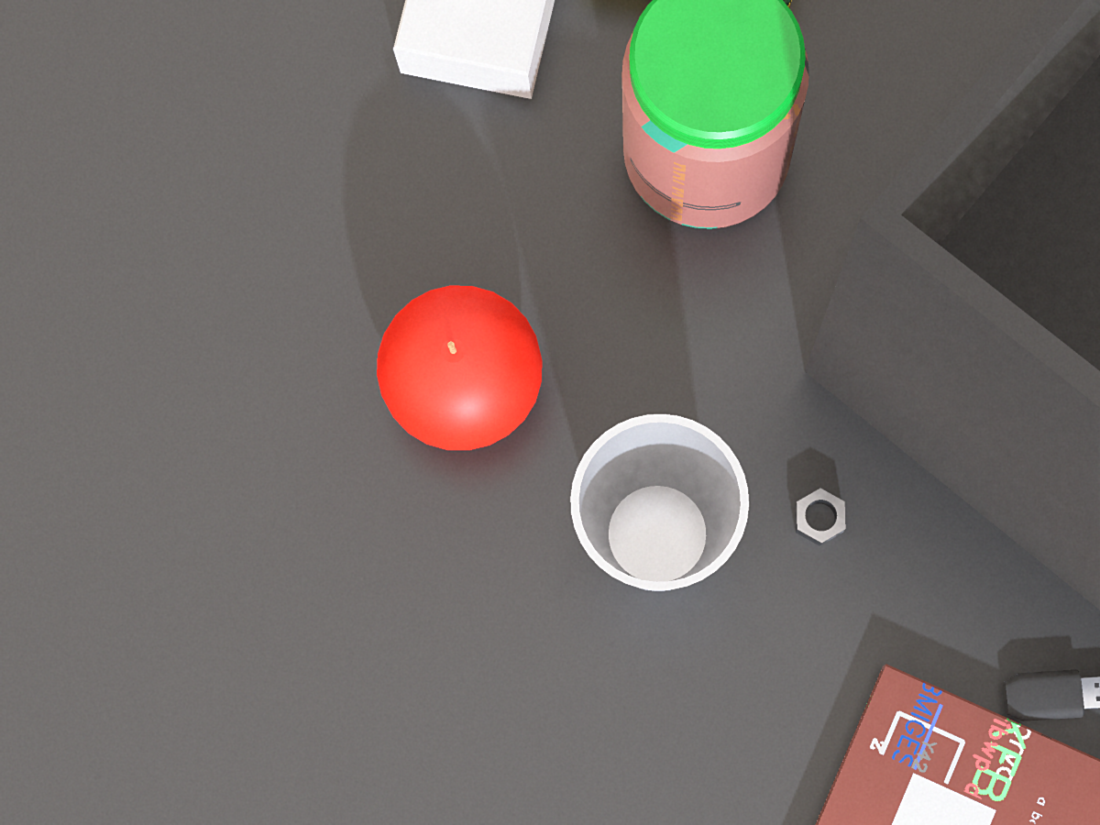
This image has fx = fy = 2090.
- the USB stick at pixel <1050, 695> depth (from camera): 823 mm
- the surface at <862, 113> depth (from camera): 883 mm
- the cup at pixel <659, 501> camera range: 850 mm
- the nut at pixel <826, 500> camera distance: 842 mm
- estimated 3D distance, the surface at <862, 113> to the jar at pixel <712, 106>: 138 mm
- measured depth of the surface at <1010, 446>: 736 mm
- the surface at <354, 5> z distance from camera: 901 mm
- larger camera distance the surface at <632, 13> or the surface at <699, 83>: The surface at <632, 13>
